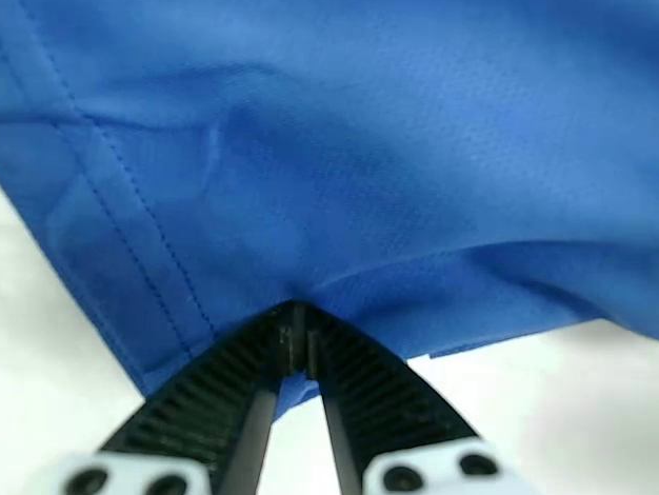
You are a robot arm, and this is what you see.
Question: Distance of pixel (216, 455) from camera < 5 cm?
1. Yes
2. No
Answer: 2

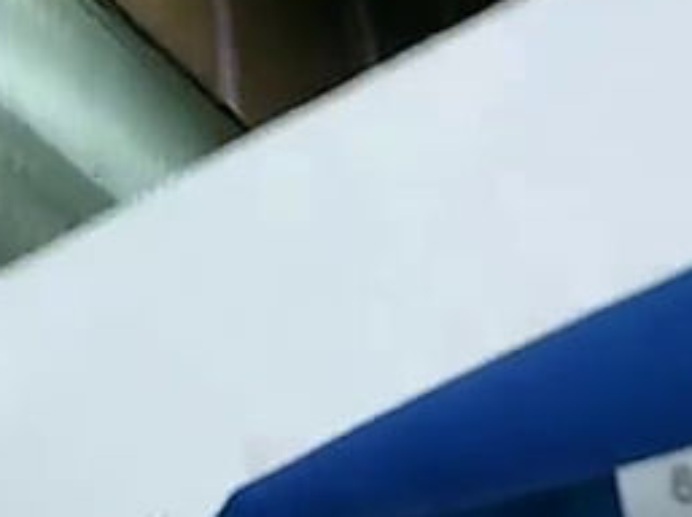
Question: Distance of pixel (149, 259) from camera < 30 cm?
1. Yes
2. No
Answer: 2

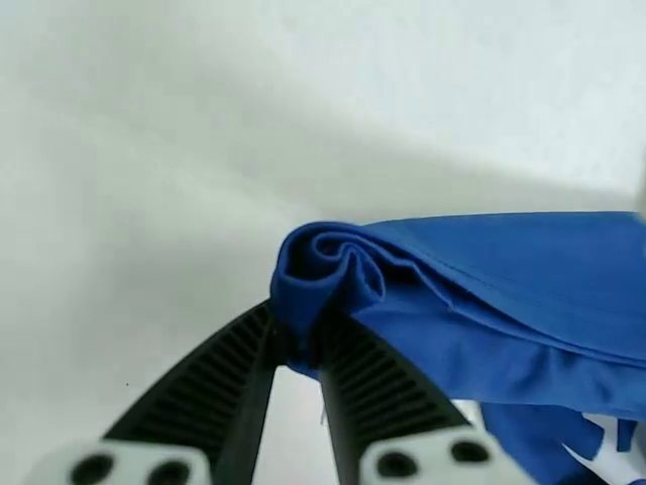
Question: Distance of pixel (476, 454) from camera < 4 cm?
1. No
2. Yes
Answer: 1

